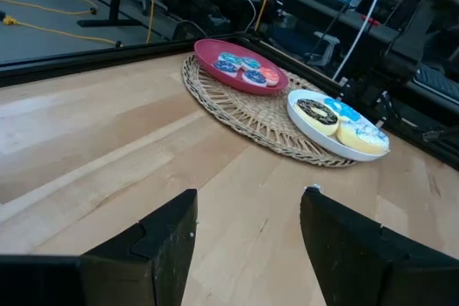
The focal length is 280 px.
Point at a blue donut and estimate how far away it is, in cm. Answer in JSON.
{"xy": [341, 108], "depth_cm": 53.2}
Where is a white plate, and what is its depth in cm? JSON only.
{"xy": [327, 141], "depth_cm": 43.8}
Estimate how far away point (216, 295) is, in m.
0.216
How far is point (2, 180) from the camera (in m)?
0.222
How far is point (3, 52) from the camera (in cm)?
171.3
